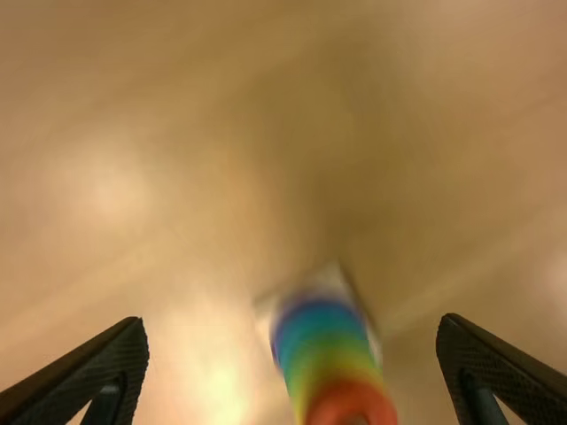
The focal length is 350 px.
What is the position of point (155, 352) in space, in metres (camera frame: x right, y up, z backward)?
(-0.117, -0.127, -0.308)

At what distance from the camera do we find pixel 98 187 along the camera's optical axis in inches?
12.32

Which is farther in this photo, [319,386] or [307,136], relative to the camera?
[307,136]

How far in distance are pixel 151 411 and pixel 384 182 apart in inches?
11.62

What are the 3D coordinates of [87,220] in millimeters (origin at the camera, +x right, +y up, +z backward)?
(-180, -9, -311)

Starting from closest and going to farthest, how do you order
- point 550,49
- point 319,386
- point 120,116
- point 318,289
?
point 319,386 → point 318,289 → point 120,116 → point 550,49

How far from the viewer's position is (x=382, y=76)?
0.330 m

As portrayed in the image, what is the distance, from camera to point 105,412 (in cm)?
7.1

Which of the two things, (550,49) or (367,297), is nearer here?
(367,297)

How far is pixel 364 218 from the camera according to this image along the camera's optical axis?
12.70 inches

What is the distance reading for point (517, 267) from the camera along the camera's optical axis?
327mm

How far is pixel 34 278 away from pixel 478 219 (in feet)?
1.351

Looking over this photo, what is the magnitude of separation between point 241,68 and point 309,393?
0.906ft

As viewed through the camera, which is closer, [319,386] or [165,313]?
[319,386]

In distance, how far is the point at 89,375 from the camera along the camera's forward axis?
0.214 feet

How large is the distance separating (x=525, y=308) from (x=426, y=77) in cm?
24.0

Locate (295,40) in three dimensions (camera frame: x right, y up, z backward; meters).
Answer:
(0.009, 0.162, -0.328)

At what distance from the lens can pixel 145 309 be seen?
309mm

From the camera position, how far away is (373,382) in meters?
0.183

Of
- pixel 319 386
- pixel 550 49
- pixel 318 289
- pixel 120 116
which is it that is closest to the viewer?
pixel 319 386

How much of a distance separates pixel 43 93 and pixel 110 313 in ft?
0.692

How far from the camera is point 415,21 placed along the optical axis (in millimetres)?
335

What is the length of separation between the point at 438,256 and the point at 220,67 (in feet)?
0.889
